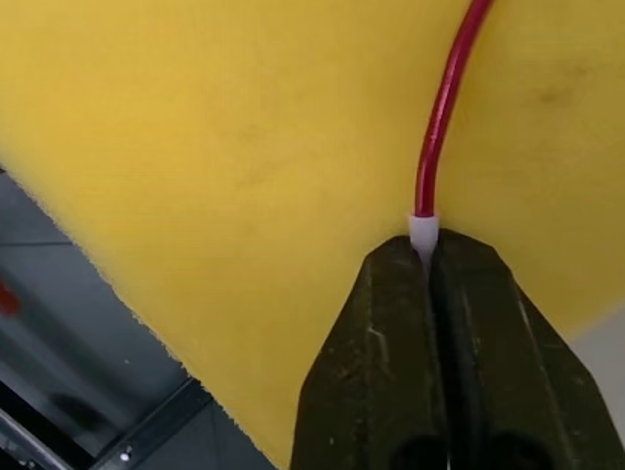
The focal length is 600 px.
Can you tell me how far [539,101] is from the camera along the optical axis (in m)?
0.093

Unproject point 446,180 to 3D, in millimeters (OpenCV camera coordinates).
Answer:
(23, -9, 99)

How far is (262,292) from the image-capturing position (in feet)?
0.360

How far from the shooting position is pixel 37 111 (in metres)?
0.104

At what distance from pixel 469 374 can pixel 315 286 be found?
4.5cm

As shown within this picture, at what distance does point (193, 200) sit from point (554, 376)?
0.066 meters

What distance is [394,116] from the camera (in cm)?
9.6

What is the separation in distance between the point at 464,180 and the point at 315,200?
0.026m

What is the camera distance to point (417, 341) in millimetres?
71

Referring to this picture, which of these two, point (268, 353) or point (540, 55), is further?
point (268, 353)

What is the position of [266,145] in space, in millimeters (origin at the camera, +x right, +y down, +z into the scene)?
(-8, -15, 101)

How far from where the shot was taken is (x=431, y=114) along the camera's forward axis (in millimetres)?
95

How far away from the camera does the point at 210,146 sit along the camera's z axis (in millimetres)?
102

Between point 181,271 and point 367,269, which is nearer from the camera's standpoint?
point 367,269

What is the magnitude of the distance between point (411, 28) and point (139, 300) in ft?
0.224

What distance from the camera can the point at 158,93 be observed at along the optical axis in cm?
10.1

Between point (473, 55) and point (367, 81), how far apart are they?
0.018m

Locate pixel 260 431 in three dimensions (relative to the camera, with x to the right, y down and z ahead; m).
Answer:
(-0.010, 0.038, 0.120)

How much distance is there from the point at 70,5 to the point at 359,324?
0.071 m

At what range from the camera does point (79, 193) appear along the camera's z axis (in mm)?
108

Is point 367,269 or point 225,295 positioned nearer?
point 367,269
